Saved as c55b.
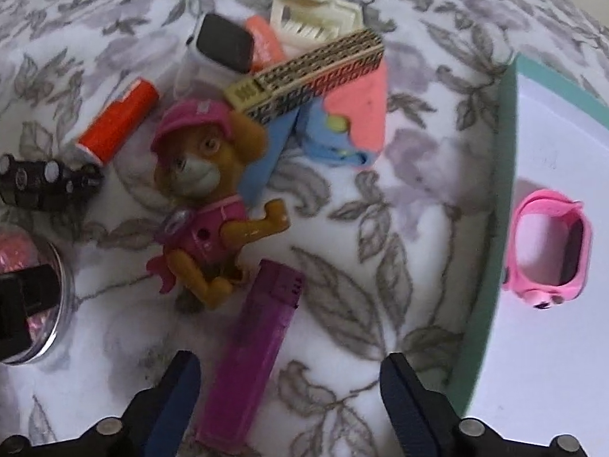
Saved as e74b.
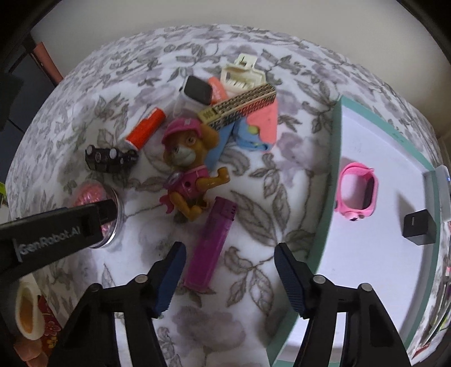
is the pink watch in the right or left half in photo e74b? right
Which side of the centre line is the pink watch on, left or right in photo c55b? right
